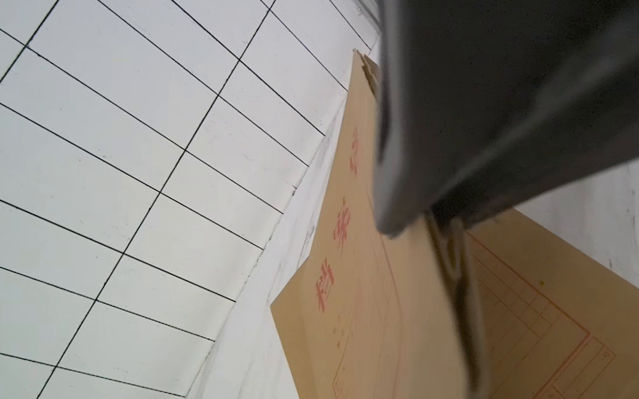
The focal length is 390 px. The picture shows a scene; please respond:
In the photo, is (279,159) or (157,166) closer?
(157,166)

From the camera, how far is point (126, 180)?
0.489 meters

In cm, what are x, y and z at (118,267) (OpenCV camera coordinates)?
(-22.2, 7.7, 49.1)

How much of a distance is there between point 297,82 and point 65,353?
41.0cm

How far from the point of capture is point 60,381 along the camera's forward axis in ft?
1.556

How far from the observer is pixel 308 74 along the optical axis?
0.579 meters

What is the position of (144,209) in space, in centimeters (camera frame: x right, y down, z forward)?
(-19.4, 1.6, 49.9)

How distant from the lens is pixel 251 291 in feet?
1.555

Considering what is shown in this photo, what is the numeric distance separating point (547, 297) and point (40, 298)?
49.1 centimetres

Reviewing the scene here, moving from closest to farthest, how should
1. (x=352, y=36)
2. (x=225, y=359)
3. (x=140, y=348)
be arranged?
(x=225, y=359) → (x=140, y=348) → (x=352, y=36)

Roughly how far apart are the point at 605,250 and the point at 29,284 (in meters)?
0.525

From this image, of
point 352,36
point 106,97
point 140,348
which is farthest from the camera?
point 352,36

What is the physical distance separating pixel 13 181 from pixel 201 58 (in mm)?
221

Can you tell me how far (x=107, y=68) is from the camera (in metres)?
0.474

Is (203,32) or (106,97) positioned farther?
(203,32)

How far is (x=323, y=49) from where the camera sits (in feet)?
1.924

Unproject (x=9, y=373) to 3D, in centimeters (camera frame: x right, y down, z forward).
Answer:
(-31.2, 17.2, 45.4)

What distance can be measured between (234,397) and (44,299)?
0.225m

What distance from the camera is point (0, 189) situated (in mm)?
441

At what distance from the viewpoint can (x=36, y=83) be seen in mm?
448

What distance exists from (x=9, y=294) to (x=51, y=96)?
7.47 inches

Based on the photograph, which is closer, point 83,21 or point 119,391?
point 83,21

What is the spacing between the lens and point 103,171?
478 millimetres
